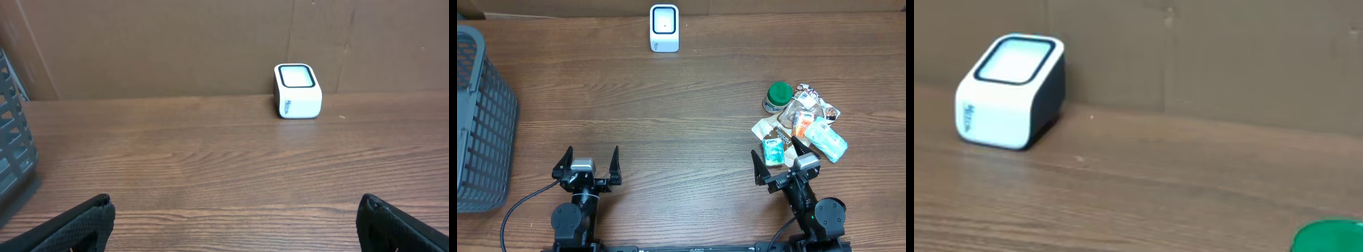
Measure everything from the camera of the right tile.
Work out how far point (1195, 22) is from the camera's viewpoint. about 60.0 centimetres
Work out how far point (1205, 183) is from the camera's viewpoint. about 49.8 centimetres
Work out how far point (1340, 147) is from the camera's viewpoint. about 56.9 centimetres
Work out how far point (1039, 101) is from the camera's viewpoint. about 55.8 centimetres
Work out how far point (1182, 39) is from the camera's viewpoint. about 61.2 centimetres
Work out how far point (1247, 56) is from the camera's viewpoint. about 59.9 centimetres
